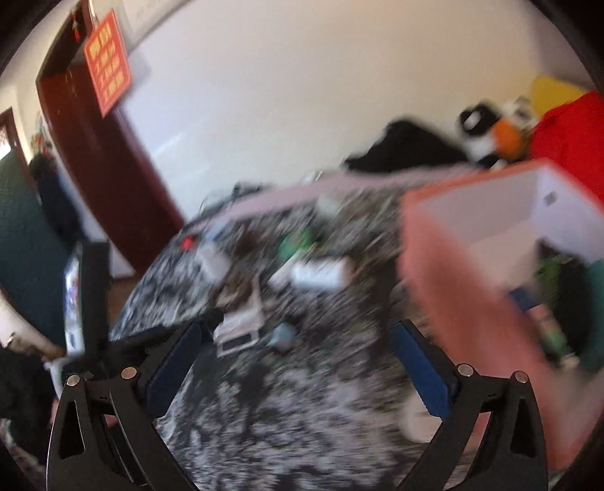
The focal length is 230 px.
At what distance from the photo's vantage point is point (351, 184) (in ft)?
1.91

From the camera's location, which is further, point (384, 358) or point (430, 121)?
point (430, 121)

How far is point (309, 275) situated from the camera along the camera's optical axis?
345mm

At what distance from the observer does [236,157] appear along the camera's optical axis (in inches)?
31.07

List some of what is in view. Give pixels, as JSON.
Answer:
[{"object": "pink box", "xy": [464, 298]}]

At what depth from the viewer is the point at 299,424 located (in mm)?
215

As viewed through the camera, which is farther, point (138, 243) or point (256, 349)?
point (138, 243)

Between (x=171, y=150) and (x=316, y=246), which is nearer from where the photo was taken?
(x=316, y=246)

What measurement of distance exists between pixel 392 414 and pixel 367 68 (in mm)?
778

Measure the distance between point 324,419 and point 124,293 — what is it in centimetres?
218.6

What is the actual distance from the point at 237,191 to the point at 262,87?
15.83 inches

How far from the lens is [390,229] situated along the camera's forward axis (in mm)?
403

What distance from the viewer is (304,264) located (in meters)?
0.36

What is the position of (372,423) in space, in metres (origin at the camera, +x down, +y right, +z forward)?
(0.178, 0.081, 0.192)

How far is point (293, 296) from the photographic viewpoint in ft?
1.21

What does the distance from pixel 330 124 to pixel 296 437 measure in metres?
0.76

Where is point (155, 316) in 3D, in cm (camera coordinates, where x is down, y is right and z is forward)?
(13.9, -32.7, 45.6)

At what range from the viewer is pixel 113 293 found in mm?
1793
